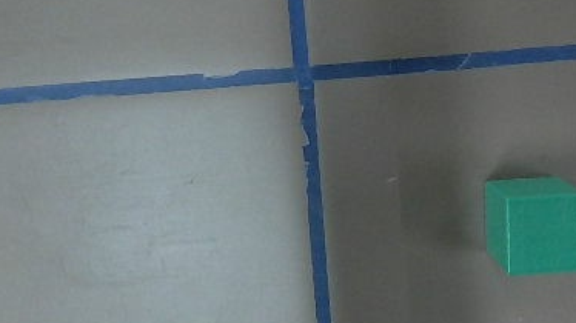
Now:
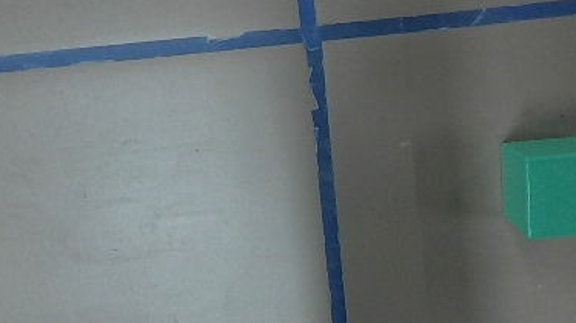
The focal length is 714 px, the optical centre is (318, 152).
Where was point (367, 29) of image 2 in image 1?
[357, 70]
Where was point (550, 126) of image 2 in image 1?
[532, 166]
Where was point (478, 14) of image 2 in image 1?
[464, 58]
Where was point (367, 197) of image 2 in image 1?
[354, 230]
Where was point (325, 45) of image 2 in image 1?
[317, 84]
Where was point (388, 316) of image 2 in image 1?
out of view
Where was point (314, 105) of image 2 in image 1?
[305, 141]
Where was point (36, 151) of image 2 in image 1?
[37, 179]
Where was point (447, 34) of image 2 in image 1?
[434, 76]
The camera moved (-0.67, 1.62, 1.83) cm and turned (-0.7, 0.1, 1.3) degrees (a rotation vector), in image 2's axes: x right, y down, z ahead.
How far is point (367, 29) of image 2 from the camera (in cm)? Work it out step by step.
Match in image 1: (357, 70)
Lens distortion: small
Corrected for the turn = (357, 70) rotated by (0.7, -0.1, -1.3) degrees = (354, 60)
Shift in y = 60 − 29 = 31 px
Pixels from centre = 60 − 152 = -92 px
Depth = (focal length × move down − pixels from centre × move ahead) / shift = (714 × 1.62 − (-92) × 1.83) / 31 = (1156.68 − (-168.36)) / 31 = 1325.04 / 31 = 42.7 cm
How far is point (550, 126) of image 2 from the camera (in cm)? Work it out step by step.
Match in image 1: (532, 166)
Lens distortion: small
Corrected for the turn = (532, 166) rotated by (0.7, -0.1, -1.3) degrees = (531, 152)
Shift in y = 152 − 126 = 26 px
Pixels from centre = 152 − 152 = 0 px
Depth = (focal length × move down − pixels from centre × move ahead) / shift = (714 × 1.62 − 0 × 1.83) / 26 = (1156.68 − 0) / 26 = 1156.68 / 26 = 44.5 cm
